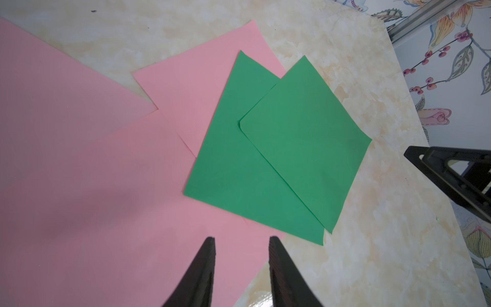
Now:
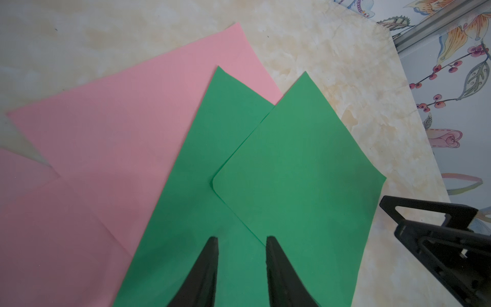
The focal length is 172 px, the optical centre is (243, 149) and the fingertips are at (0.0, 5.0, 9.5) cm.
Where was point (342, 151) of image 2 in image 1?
[333, 116]
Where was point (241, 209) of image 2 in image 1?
[258, 143]
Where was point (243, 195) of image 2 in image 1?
[259, 134]
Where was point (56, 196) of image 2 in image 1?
[157, 120]
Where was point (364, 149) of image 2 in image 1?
[353, 117]
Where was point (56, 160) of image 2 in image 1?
[156, 100]
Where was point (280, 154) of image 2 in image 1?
[285, 112]
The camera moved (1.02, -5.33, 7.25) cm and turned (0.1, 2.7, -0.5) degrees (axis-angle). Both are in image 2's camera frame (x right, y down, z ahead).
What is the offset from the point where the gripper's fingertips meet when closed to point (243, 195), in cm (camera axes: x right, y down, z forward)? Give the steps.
Match in image 1: (259, 134)
Lens distortion: small, but non-square pixels can throw off triangulation
Depth by eye ~ 14.6 cm
Right of the camera ~ 0.0 cm
Down from the camera ~ 3.6 cm
From the fingertips = (right, down, depth) - fingertips = (0.0, 3.6, 14.6) - (0.0, 5.0, 9.5) = (0.0, -1.4, 5.1) cm
Between the fingers? no
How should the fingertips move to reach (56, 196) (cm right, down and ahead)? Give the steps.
Match in image 1: (157, 120)
Lens distortion: small
With the camera's turn undone = (157, 120) rotated by (-0.1, -2.7, 0.5) degrees = (147, 119)
Disparity in x = 147 - 56 = 91 px
Pixels from centre = 147 - 243 = -96 px
Depth = (focal length * move right - pixels from centre * move ahead) / disparity = (172 * 1.02 - (-96) * 7.25) / 91 = (175.44 - (-696)) / 91 = 871.44 / 91 = 9.6 cm
Right of the camera = (x - centre x) * depth / focal length = (56 - 243) * 9.6 / 172 = -10.4 cm
Down from the camera = (y - centre y) * depth / focal length = (196 - 149) * 9.6 / 172 = 2.6 cm
From the fingertips = (right, down, depth) - fingertips = (-10.4, 2.6, 9.6) - (0.0, 5.0, 9.5) = (-10.4, -2.4, 0.1) cm
Between the fingers? no
